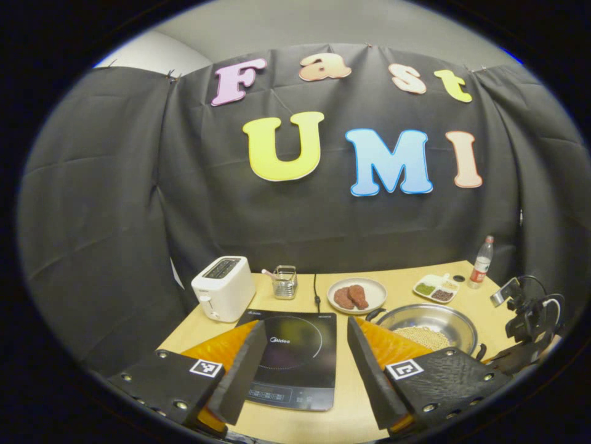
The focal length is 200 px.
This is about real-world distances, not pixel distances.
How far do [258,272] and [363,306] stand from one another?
544mm

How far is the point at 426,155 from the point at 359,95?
431mm

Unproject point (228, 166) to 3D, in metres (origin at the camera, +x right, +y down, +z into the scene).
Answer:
(-0.311, -0.285, 0.833)

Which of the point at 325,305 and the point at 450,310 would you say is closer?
the point at 450,310

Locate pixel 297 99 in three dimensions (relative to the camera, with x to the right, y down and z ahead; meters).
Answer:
(-0.001, -0.621, 0.724)

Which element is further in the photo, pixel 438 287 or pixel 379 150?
pixel 379 150

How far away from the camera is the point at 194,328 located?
488mm

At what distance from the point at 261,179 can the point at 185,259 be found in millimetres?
665

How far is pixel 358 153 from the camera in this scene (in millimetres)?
745

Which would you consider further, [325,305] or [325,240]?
[325,240]

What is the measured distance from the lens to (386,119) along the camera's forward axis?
688mm

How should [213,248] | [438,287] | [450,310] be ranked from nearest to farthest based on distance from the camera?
1. [450,310]
2. [438,287]
3. [213,248]

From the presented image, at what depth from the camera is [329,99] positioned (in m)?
0.704

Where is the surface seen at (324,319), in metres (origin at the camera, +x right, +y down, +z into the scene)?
(0.077, 0.312, 0.492)

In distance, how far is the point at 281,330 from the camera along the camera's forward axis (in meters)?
0.454

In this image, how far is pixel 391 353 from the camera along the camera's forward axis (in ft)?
0.263

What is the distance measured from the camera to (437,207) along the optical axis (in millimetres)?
734

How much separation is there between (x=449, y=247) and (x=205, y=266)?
1.286 m

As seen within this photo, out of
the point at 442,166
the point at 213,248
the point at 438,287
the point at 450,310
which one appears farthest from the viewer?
the point at 213,248

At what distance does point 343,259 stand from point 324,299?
0.261 m

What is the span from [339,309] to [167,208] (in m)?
0.984

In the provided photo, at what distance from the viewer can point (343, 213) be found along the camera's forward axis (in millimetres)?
808

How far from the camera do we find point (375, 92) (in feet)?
2.161
